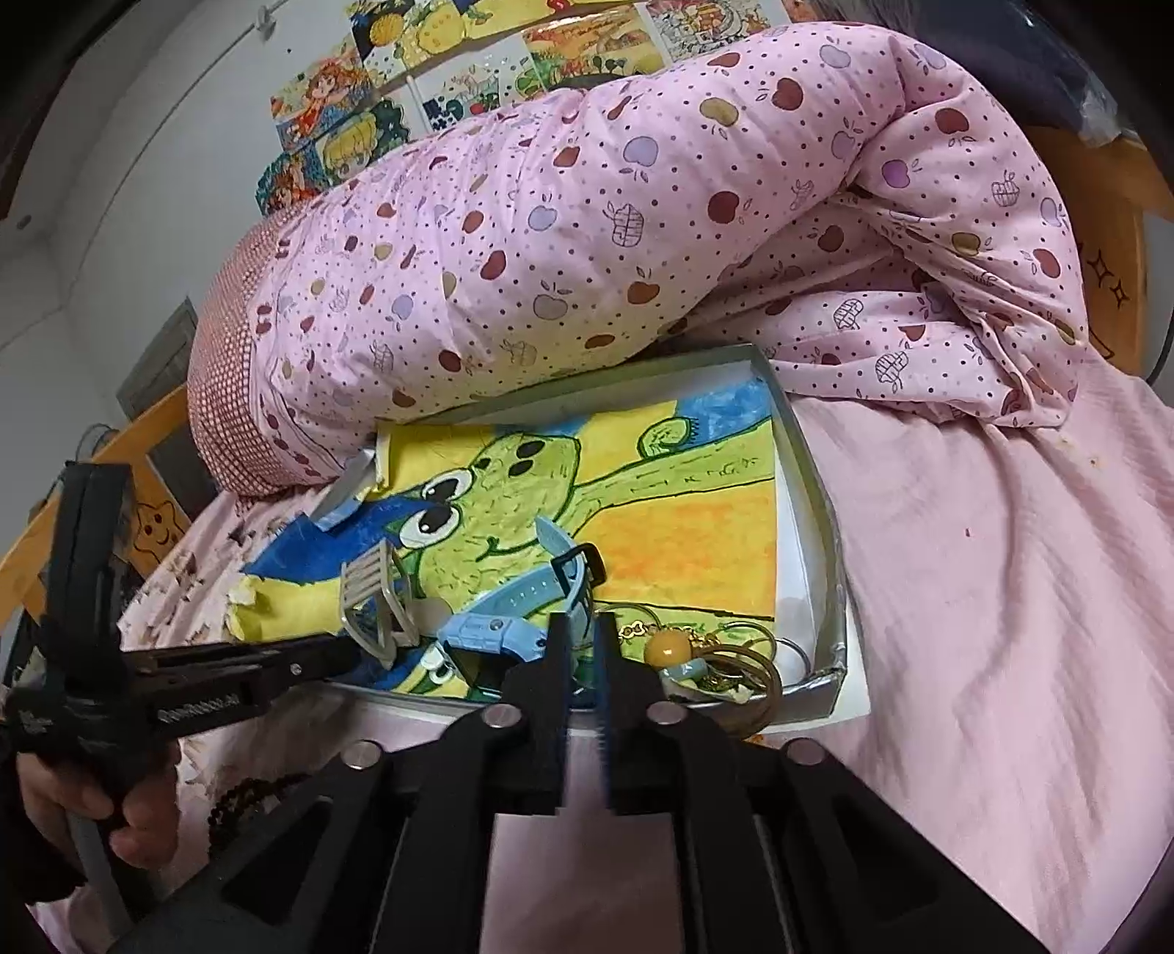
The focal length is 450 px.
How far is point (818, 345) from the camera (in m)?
0.241
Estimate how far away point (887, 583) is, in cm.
14.5
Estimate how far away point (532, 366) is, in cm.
28.1
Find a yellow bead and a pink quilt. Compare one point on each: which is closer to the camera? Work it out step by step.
Yellow bead: pixel (666, 647), depth: about 14.8 cm
Pink quilt: pixel (821, 194), depth: about 17.9 cm
Compare the depths: 14.8 < 17.9
Closer to the camera: yellow bead
